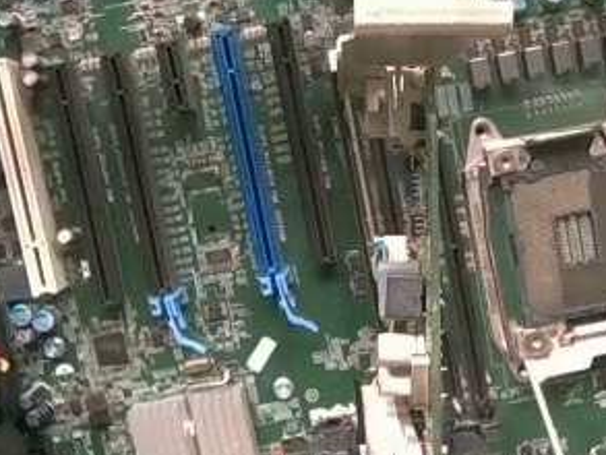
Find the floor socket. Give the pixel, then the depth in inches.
I can't answer that: there isn't a floor socket in the photo.
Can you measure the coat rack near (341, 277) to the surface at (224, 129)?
I can't tell, because I don't see any coat rack.
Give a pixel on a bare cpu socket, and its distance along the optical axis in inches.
(578, 236), 12.0 in
